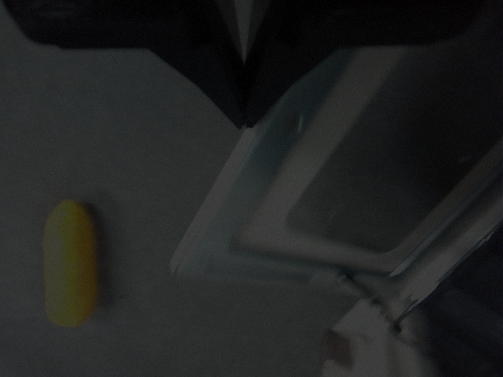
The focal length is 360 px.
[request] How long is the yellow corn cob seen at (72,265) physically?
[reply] That's around 130 mm.
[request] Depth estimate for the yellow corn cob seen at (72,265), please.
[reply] Around 331 mm.
